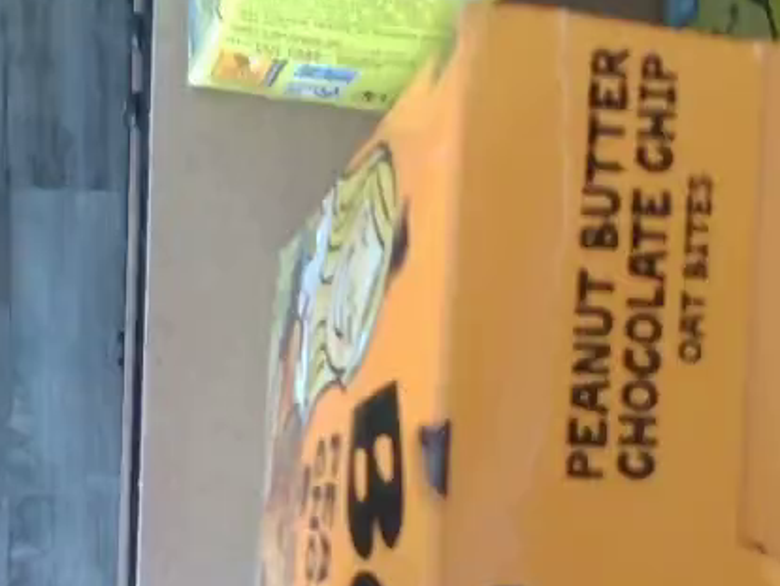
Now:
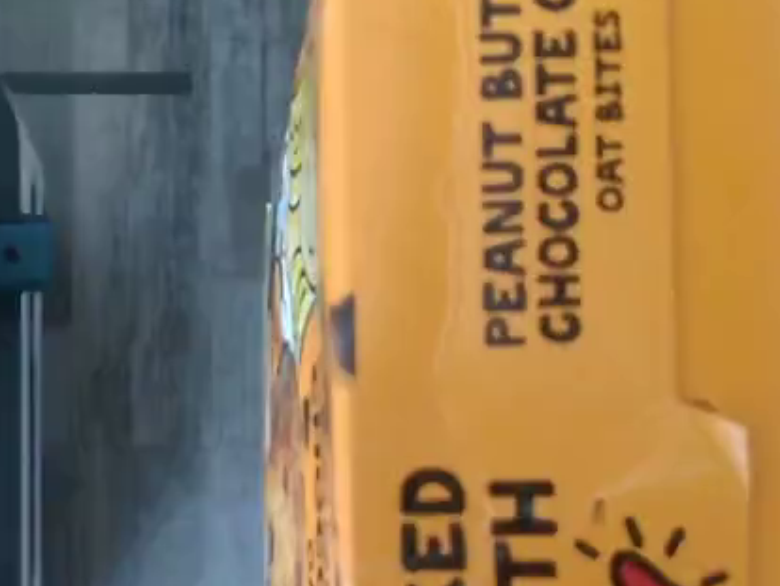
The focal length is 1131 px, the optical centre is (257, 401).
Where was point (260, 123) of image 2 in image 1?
[1, 144]
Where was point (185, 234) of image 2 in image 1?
out of view
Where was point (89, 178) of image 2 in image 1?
out of view
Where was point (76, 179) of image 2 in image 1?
out of view
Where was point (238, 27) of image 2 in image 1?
out of view
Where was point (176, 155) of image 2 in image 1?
out of view
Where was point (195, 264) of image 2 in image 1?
out of view
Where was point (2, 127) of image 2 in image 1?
out of view
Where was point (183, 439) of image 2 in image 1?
out of view
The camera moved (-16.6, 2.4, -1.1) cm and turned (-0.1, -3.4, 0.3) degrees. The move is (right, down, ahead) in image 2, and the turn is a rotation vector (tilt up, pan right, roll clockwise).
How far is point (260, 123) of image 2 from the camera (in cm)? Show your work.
Same point in image 1: (1, 144)
Lens distortion: small
Corrected for the turn = (1, 144) rotated by (0.1, 3.4, -0.3) degrees = (69, 146)
Disparity in x = 69 - 260 = -191 px
Pixels from centre = 69 - 257 = -188 px
Depth = (focal length * move right - pixels from centre * move ahead) / disparity = (1131 * (-16.6) - (-188) * (-1.1)) / (-191) = (-18774.6 - 206.8) / (-191) = -18981.4 / (-191) = 99.4 cm
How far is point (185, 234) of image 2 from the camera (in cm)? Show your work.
Same point in image 1: out of view, so can't triangulate
Depth: about 99.3 cm
